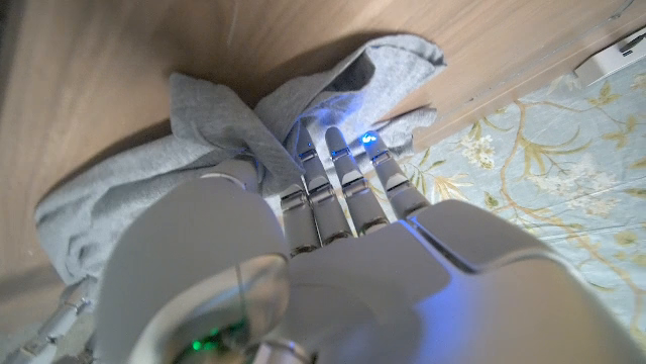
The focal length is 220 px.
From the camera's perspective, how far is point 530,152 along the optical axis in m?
0.555

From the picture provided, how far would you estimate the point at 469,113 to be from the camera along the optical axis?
487mm

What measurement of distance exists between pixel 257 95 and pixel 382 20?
9.0 centimetres

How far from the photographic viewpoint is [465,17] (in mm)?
174

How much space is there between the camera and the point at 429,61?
0.602ft

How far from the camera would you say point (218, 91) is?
4.61 inches

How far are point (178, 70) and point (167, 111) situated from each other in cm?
3.0

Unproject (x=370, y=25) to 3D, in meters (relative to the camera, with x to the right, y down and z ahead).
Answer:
(0.033, -0.092, 0.139)

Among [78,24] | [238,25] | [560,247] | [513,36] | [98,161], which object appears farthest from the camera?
[560,247]

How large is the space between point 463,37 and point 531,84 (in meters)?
0.445

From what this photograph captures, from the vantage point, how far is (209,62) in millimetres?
114

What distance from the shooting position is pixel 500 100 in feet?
1.622

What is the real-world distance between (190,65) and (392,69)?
13.4 centimetres

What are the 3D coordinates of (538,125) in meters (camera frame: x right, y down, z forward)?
(0.537, -0.138, 0.547)

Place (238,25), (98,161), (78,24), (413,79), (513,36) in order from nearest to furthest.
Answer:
(78,24), (238,25), (98,161), (413,79), (513,36)

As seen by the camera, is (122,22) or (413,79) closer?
(122,22)

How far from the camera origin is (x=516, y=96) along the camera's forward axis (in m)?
0.526

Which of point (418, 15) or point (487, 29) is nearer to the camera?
point (418, 15)

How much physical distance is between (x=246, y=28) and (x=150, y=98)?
0.062 m

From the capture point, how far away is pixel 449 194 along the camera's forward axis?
64.3 centimetres

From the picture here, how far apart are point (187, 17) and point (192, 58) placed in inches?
0.74

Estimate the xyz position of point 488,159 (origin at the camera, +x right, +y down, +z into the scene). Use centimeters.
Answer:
(45.2, -6.9, 59.8)
